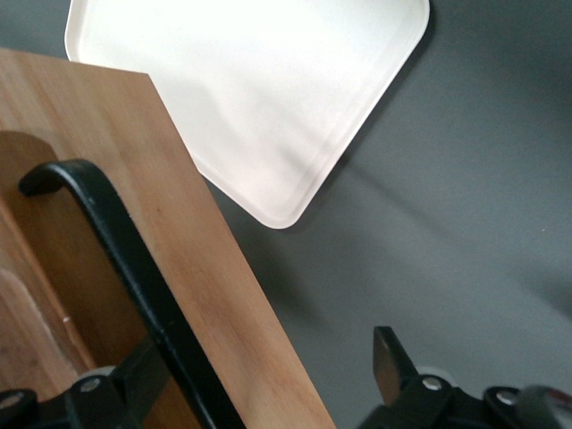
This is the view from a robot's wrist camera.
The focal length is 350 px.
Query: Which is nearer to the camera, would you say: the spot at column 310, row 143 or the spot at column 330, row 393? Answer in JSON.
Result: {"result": "spot at column 310, row 143"}
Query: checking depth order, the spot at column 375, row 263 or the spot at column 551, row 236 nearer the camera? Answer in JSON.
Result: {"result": "spot at column 551, row 236"}
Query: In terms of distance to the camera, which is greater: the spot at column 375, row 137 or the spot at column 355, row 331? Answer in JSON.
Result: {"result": "spot at column 355, row 331"}
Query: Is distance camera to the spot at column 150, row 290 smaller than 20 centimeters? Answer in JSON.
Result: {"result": true}
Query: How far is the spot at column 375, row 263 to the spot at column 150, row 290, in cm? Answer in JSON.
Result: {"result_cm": 28.7}
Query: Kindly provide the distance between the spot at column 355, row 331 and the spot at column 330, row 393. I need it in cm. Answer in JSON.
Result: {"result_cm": 10.6}
